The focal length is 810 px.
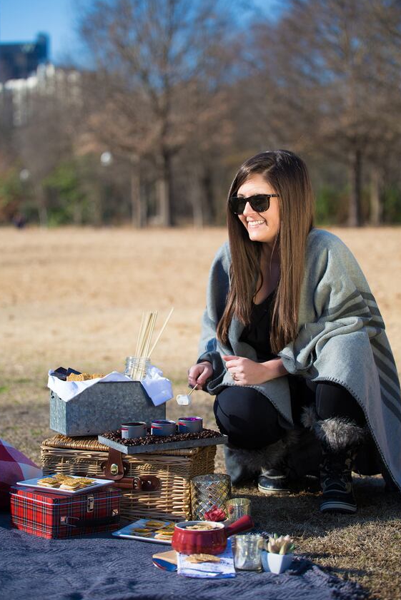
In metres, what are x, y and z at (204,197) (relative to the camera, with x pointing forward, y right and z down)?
(37.09, 0.16, -4.68)

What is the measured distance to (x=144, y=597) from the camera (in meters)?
2.25

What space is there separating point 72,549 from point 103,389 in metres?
0.60

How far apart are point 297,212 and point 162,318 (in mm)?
6021

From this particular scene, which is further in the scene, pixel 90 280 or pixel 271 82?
pixel 271 82

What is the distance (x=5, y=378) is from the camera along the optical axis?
19.2 feet

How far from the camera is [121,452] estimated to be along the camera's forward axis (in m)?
2.96

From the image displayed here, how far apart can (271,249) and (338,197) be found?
88.2 feet

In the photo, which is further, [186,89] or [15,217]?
[15,217]

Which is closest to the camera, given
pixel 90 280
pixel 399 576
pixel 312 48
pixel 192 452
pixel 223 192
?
pixel 399 576

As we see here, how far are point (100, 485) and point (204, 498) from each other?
1.23ft

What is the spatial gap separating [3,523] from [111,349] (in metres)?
4.20

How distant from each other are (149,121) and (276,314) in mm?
26959

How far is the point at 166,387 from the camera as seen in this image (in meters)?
3.09

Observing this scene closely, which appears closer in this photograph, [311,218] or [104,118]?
[311,218]

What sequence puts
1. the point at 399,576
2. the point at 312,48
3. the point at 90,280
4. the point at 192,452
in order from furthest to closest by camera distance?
1. the point at 312,48
2. the point at 90,280
3. the point at 192,452
4. the point at 399,576

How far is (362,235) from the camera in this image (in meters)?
19.0

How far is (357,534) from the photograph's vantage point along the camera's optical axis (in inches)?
111

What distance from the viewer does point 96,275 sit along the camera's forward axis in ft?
44.5

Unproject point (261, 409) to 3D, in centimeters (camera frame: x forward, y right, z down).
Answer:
(313, 23, 42)

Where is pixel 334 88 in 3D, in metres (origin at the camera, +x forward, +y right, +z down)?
(25.56, 4.25, -6.70)

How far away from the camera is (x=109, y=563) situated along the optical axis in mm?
2537

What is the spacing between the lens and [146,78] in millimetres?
29157
